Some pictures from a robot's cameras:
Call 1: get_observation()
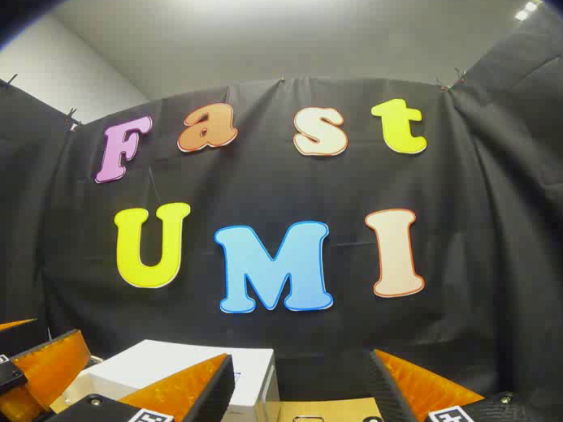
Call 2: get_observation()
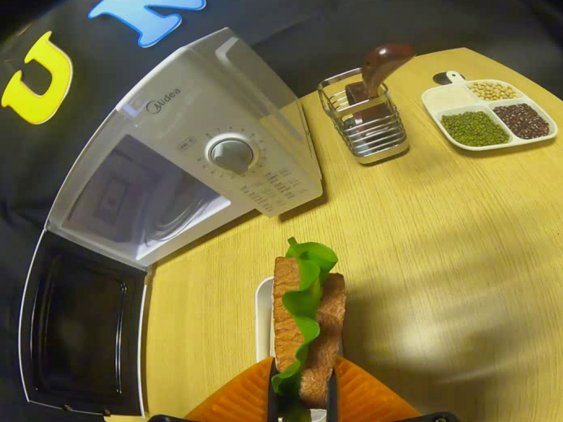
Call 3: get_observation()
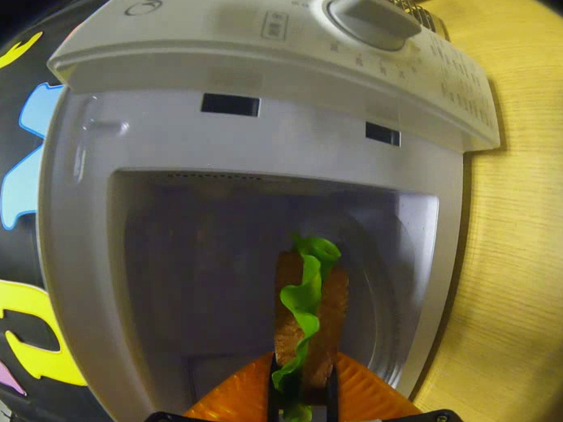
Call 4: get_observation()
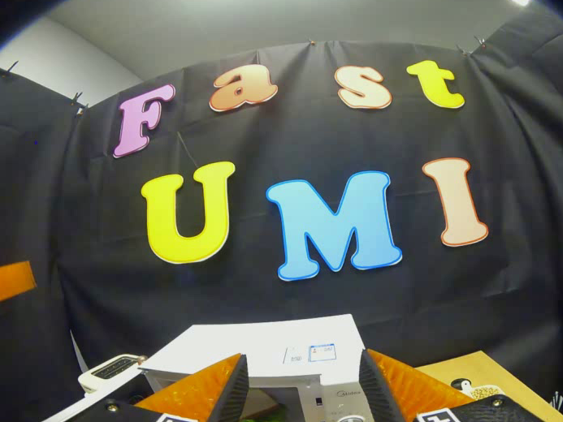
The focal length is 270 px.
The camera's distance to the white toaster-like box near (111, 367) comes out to 43 cm.
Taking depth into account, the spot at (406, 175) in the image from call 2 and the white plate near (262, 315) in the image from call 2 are 22 cm apart.
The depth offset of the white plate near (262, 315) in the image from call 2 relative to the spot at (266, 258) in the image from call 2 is -9 cm.
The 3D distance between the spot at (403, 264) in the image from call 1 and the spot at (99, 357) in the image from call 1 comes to 119 cm.
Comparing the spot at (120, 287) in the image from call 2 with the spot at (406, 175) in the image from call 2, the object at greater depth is the spot at (120, 287) in the image from call 2.
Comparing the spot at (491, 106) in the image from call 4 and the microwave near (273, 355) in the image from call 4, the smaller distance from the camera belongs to the microwave near (273, 355) in the image from call 4.
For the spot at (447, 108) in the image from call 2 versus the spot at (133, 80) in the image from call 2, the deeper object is the spot at (133, 80) in the image from call 2.
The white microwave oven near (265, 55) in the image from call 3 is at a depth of 7 cm.
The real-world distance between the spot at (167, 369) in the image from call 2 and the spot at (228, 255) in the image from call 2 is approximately 25 cm.
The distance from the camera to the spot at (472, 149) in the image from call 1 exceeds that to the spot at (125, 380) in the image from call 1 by 40 cm.
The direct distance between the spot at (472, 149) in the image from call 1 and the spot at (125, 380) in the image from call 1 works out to 129 cm.
